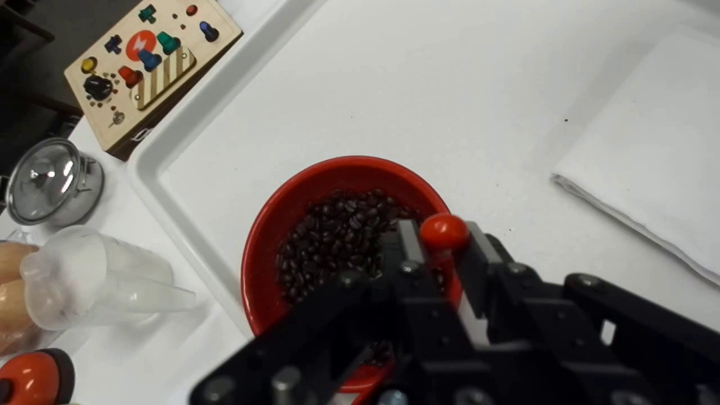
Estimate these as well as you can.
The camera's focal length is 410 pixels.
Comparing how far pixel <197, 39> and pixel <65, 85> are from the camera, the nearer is pixel <197, 39>.
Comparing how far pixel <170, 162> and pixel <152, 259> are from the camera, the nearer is pixel <152, 259>.
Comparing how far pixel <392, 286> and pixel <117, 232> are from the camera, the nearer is pixel <392, 286>.
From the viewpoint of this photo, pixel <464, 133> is 34.8 cm away.
